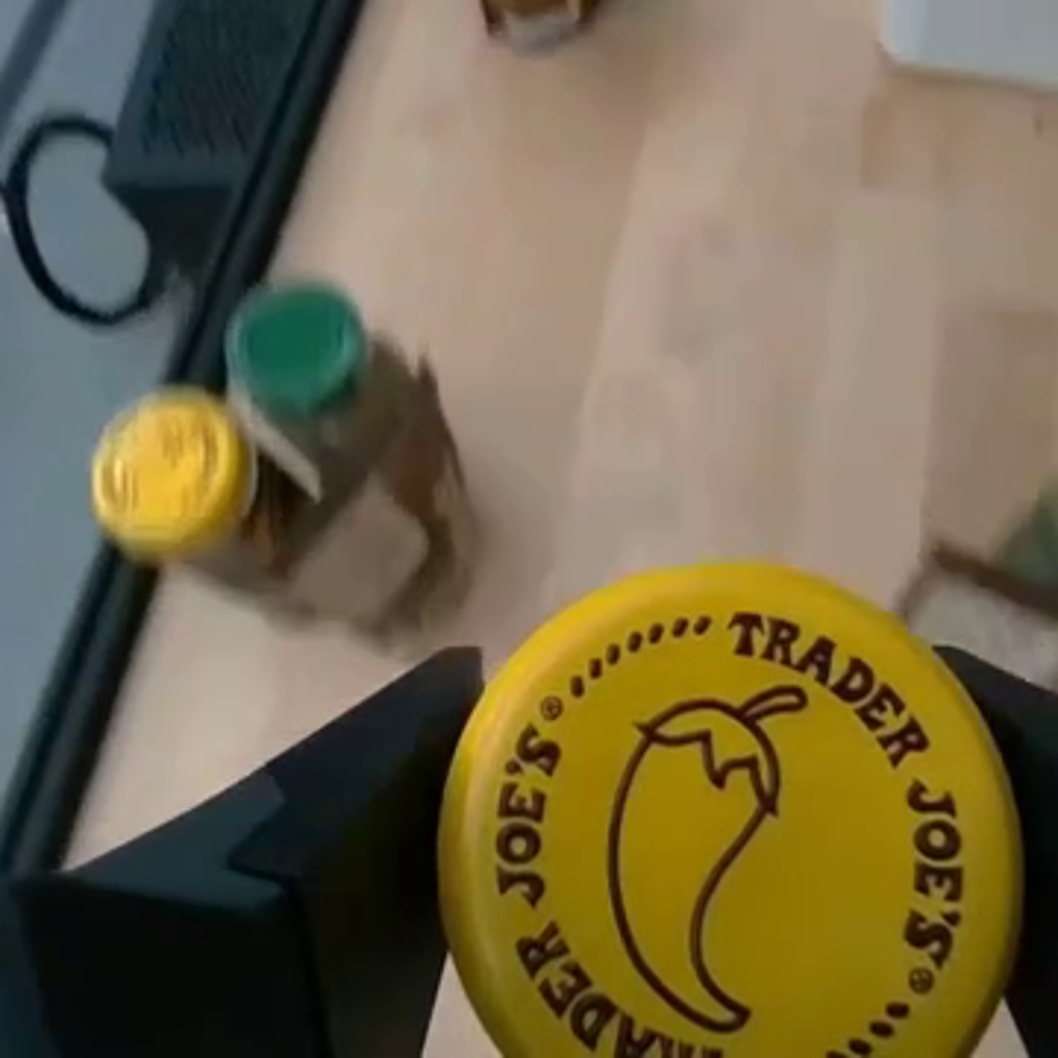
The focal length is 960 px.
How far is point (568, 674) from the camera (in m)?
0.08
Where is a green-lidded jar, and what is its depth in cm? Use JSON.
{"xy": [330, 395], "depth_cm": 29.5}
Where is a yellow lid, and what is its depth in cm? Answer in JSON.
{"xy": [730, 833], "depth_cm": 7.6}
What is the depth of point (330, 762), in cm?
7.5
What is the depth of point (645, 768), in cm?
7.7
